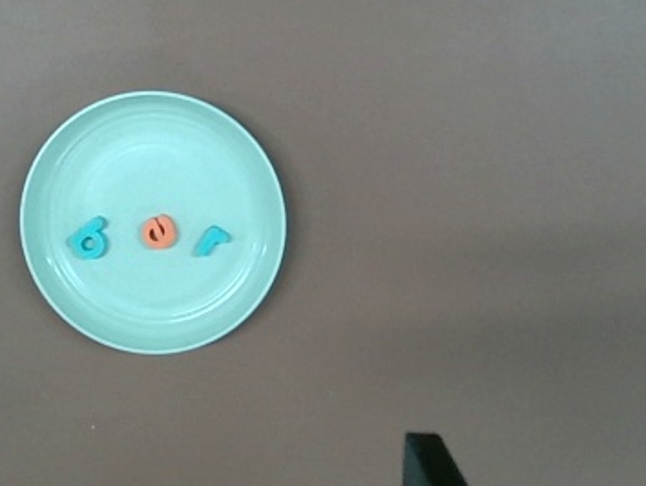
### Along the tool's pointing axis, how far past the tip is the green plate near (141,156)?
~38.8 centimetres

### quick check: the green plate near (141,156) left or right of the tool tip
left

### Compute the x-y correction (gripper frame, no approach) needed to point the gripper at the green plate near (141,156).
left: 6.8 centimetres, up: 4.2 centimetres

